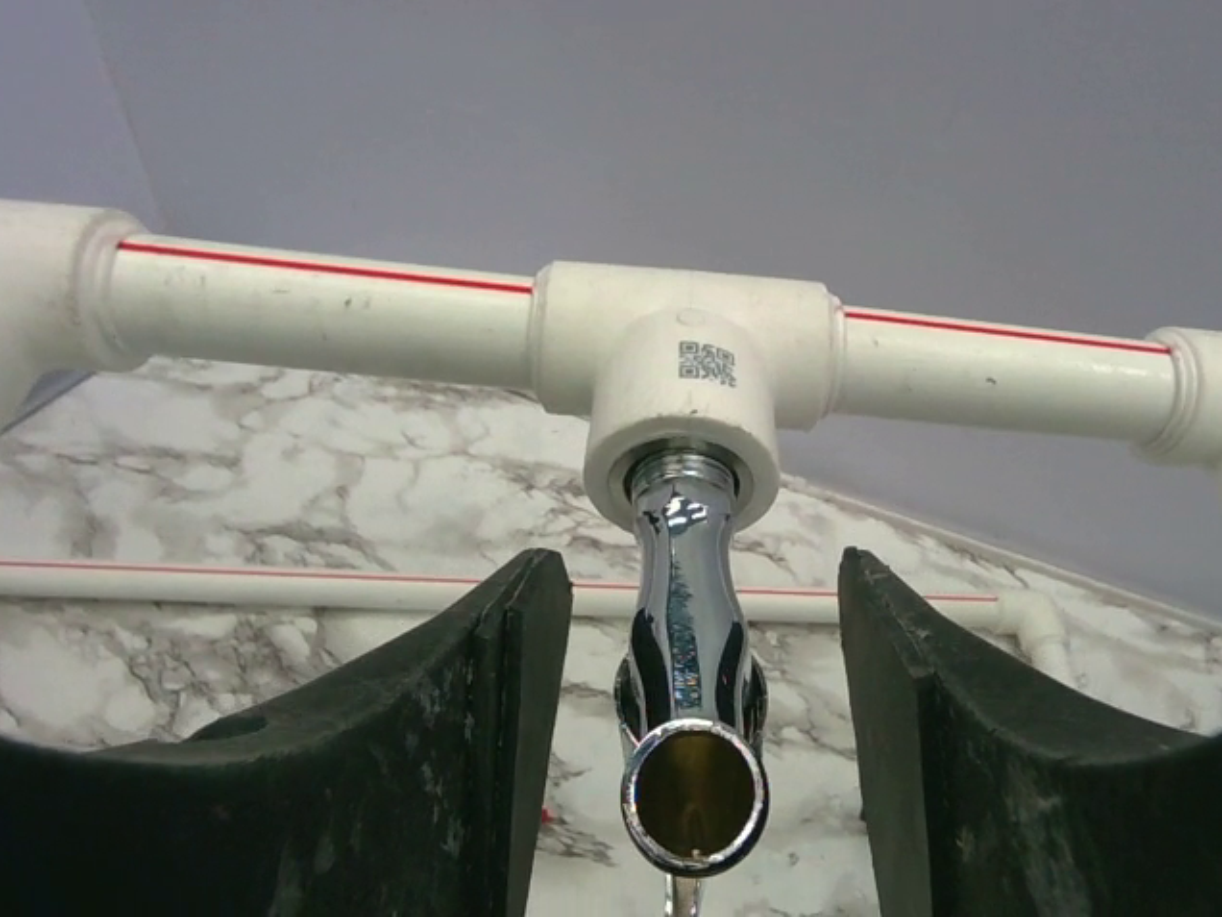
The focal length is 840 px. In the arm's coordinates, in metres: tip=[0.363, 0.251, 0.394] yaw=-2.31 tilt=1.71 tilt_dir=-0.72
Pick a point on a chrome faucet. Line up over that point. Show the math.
Chrome faucet: at (688, 685)
Spot straight below the gripper: (702, 565)
Gap right in the image ≈ -0.003 m
Gap up in the image ≈ -0.031 m
Image right, in the arm's axes = (cos(yaw), sin(yaw)) = (cos(-2.31), sin(-2.31)) = (-0.674, -0.739)
Image up, in the arm's axes = (-sin(yaw), cos(yaw)) = (0.739, -0.674)
Move = gap right × image right + gap up × image up = -0.003 × (-0.674, -0.739) + (-0.031) × (0.739, -0.674) = (-0.021, 0.023) m
New position = tip + move = (0.363, 0.251) + (-0.021, 0.023) = (0.342, 0.274) m
Distance to move = √((-0.021)² + 0.023²) = 0.031 m
Lined up to begin with (within 0.02 m)? 0.031 ≥ 0.02, so no
